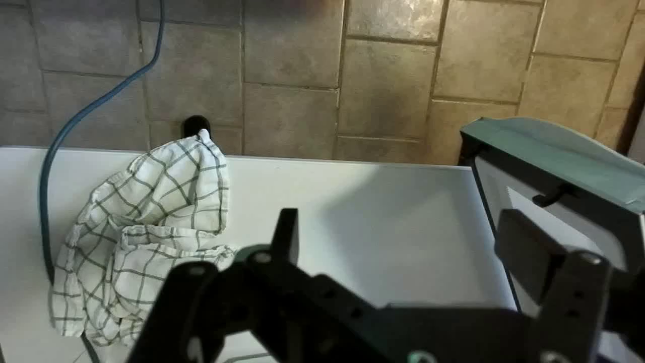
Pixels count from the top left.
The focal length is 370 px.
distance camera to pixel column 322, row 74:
124.4 centimetres
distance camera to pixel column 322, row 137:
131.8 centimetres
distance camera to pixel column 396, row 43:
122.5 centimetres
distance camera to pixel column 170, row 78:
122.1 centimetres
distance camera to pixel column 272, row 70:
123.1 centimetres
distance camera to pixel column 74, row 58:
118.6 centimetres
